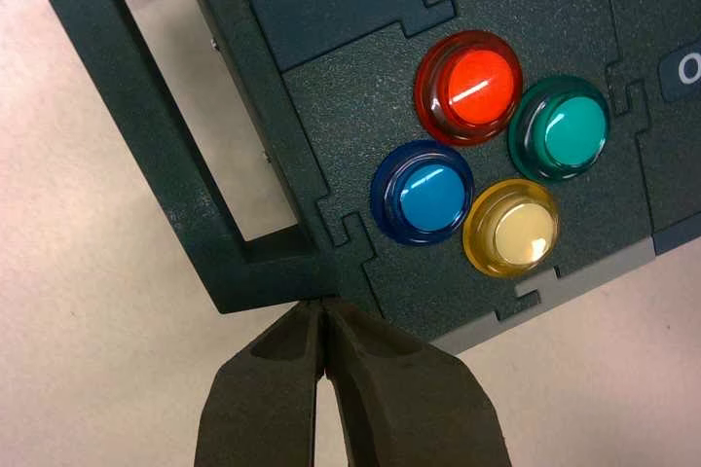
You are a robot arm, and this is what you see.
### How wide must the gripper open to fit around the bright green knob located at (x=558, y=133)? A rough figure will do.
3cm

